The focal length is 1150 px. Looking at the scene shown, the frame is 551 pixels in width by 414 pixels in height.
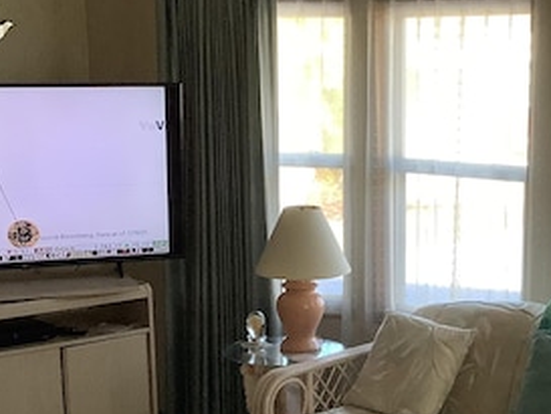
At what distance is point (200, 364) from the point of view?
5.23 metres

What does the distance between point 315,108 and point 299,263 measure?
92 cm

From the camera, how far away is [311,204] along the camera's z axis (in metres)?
4.98

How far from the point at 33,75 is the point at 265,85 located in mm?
1156

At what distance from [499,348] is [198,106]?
186 cm

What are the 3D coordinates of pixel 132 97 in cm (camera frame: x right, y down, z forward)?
(-57, -43, 482)

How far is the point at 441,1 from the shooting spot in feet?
14.9

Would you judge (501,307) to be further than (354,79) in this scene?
No

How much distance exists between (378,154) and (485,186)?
53 centimetres

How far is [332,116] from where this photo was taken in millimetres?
5006

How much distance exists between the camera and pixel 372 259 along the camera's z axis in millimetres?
4888

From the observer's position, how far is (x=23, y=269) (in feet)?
16.3

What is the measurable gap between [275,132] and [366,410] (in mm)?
1452

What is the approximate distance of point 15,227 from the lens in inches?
186

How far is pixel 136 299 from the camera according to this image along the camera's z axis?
197 inches

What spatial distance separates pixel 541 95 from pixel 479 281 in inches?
30.7

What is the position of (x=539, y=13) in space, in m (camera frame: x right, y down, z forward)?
(0.97, -0.72, 4.25)

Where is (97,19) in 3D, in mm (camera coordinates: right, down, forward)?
(-811, -861, 5581)

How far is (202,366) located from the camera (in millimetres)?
5234

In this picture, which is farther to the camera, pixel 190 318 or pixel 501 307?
pixel 190 318
